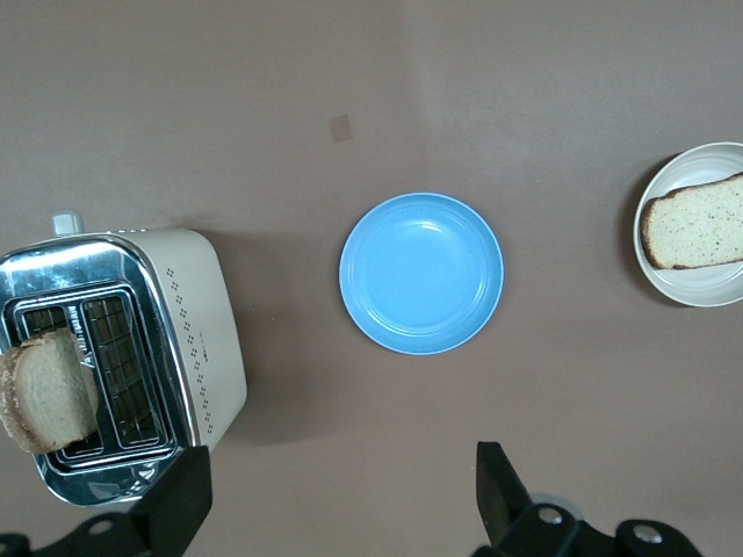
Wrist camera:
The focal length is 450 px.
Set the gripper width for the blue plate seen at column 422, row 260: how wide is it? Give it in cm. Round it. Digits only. 20
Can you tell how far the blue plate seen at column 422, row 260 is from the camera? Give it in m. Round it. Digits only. 0.56
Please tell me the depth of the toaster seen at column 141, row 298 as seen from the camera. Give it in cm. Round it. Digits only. 39
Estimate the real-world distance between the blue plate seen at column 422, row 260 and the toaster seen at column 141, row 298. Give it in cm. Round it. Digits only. 31
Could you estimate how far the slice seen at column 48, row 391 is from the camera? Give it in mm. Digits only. 379
